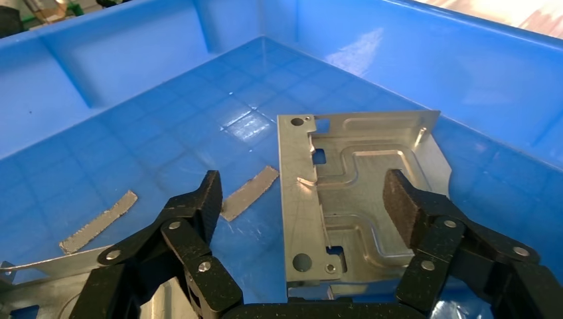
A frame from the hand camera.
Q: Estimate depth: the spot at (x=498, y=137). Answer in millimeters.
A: 203 mm.
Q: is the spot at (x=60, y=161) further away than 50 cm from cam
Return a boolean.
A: False
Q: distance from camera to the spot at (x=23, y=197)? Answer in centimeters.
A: 18.4 cm.
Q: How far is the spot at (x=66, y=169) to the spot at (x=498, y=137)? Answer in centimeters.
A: 30.4 cm.
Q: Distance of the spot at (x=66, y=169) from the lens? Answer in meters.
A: 0.199 m.
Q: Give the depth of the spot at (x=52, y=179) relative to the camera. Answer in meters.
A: 0.194 m.
